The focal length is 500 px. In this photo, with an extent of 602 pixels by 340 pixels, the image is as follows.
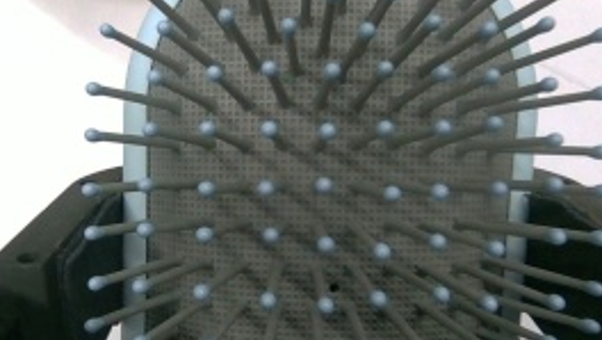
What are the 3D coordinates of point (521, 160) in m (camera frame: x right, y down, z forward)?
(0.037, -0.001, 0.085)

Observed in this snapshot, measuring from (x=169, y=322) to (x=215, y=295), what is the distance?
0.034ft

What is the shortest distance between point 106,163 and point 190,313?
0.133m

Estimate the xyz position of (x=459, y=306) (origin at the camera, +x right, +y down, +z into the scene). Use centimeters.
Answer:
(2.5, 2.2, 8.1)

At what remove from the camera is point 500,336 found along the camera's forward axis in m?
0.080

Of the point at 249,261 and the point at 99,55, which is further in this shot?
the point at 99,55

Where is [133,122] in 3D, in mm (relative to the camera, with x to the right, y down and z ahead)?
(-30, -8, 87)

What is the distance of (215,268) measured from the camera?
8.2 cm

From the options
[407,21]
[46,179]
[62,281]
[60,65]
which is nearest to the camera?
[62,281]

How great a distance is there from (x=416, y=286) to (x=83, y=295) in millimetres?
51

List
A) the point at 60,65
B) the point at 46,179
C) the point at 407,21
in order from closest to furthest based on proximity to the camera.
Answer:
1. the point at 407,21
2. the point at 46,179
3. the point at 60,65

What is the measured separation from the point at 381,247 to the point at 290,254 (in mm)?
15

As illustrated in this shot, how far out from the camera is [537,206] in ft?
0.278

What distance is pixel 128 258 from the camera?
3.22 inches

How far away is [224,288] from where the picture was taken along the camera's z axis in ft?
0.271

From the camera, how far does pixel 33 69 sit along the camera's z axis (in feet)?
0.684

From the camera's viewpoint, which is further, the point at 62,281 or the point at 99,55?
the point at 99,55

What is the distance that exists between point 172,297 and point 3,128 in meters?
0.158

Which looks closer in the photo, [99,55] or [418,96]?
[418,96]

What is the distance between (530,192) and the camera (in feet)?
0.275

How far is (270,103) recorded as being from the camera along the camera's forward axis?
3.22 inches

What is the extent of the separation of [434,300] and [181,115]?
5.2 centimetres

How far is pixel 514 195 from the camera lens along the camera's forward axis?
8.4 cm
